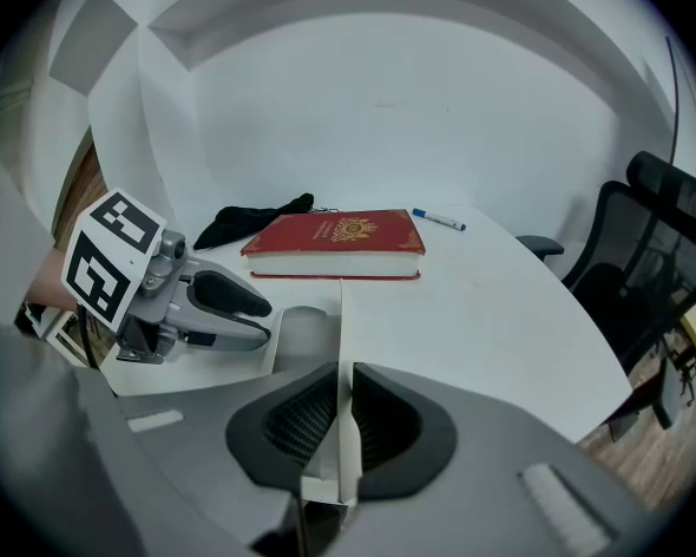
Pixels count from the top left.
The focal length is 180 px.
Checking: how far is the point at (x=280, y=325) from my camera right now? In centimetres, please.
It's about 20.0 centimetres away.

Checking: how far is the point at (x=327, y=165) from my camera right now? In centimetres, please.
It's about 44.6 centimetres away.

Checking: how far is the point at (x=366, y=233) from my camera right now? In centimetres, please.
It's about 26.5 centimetres away.

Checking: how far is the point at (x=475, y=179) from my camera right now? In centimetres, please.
It's about 42.4 centimetres away.

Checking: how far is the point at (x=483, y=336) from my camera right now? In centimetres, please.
It's about 16.0 centimetres away.

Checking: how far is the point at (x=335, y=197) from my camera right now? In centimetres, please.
It's about 50.2 centimetres away.

